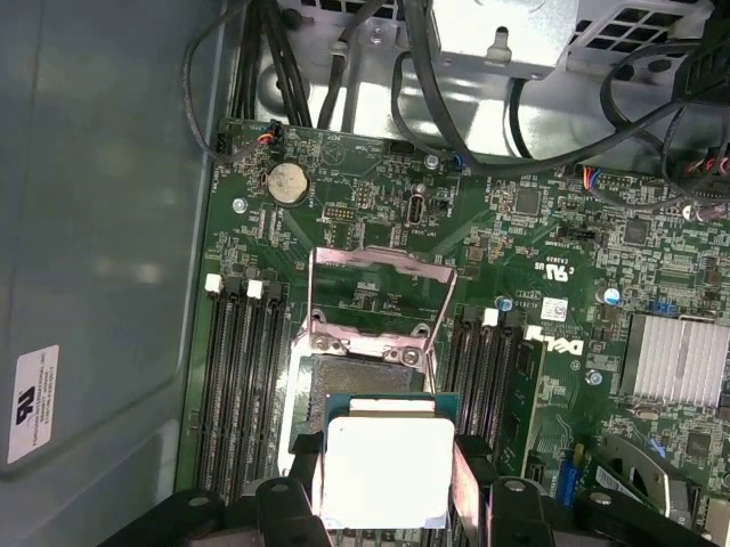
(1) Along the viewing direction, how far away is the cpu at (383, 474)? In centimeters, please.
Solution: about 14.5 cm
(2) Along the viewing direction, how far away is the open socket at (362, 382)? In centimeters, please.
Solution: about 23.5 cm
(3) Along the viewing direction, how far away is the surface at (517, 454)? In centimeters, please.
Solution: about 21.5 cm
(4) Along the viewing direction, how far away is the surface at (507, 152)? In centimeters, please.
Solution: about 24.6 cm
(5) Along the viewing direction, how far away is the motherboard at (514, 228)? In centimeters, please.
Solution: about 23.7 cm
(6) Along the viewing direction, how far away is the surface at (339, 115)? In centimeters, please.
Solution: about 24.9 cm
